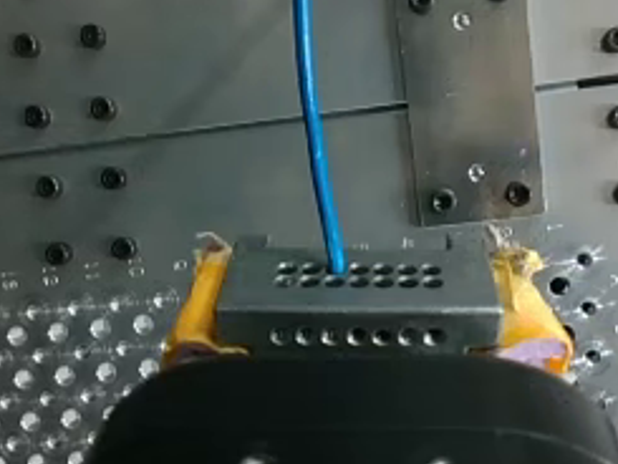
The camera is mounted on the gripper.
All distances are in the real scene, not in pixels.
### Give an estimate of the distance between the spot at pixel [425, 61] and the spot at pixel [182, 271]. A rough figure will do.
137 millimetres

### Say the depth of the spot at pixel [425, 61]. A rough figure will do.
It's about 313 millimetres away.

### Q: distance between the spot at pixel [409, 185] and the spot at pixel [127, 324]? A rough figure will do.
Somewhere around 140 millimetres.

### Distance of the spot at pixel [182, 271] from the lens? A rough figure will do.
The camera is 337 millimetres from the spot at pixel [182, 271].

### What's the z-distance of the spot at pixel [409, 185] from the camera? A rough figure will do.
That's 318 millimetres.

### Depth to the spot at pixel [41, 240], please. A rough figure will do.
About 349 millimetres.

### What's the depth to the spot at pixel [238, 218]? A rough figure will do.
That's 330 millimetres.

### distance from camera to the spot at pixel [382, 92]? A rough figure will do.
About 321 millimetres from the camera.

